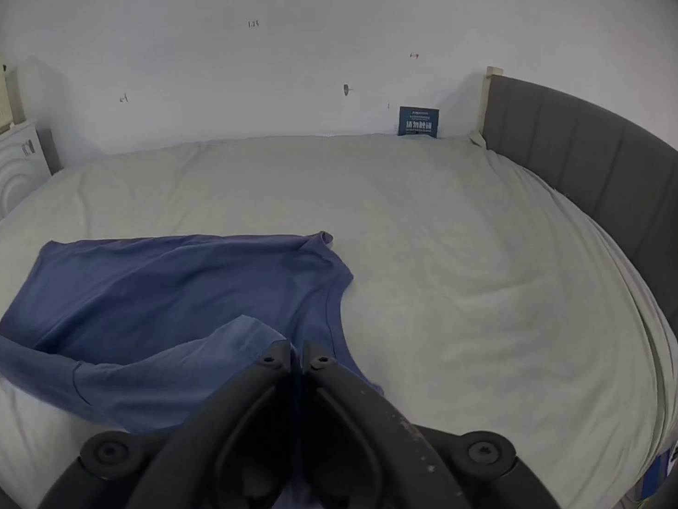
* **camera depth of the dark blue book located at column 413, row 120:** 0.959 m
